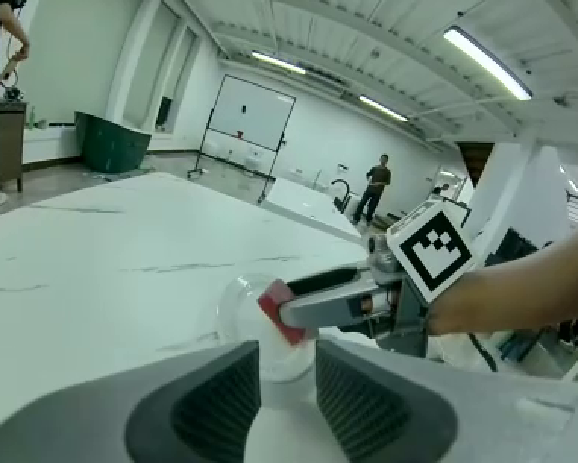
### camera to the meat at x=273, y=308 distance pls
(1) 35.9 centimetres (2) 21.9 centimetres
(2) 21.9 centimetres

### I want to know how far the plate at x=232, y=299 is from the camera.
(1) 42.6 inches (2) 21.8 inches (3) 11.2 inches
(3) 11.2 inches

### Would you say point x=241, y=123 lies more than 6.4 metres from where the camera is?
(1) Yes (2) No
(2) No

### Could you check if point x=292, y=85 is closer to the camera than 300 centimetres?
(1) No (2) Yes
(1) No

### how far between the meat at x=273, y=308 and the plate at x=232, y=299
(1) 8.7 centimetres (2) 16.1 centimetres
(1) 8.7 centimetres

